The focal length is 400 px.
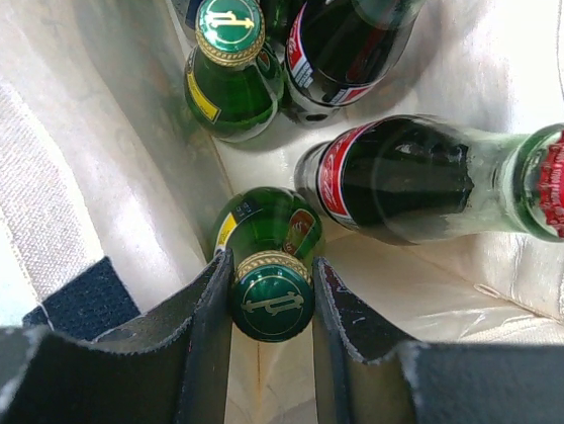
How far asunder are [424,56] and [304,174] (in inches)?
4.07

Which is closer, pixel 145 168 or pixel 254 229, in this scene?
pixel 145 168

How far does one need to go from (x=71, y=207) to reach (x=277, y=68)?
0.170m

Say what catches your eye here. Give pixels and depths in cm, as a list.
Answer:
- canvas bag [112,136]: 14.3 cm
- leaning cola bottle [406,180]: 14.7 cm

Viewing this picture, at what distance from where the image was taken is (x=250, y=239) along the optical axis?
0.178 meters

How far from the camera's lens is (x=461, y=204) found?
12.7 centimetres

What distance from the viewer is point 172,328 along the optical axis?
0.078 m

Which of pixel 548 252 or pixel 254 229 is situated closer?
pixel 548 252

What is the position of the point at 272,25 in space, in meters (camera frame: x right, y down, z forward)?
(-0.006, -0.128, 0.273)

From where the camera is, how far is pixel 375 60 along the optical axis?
0.602 ft

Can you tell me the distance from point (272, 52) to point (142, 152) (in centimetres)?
10.9

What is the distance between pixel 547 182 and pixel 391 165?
7.7cm

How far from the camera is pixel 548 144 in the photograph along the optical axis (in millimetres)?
82

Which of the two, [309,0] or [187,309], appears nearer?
[187,309]

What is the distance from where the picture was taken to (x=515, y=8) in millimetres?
148

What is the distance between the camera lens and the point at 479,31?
0.169 meters

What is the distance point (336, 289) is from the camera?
110 millimetres

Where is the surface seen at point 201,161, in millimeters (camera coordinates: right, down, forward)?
(-61, -38, 304)
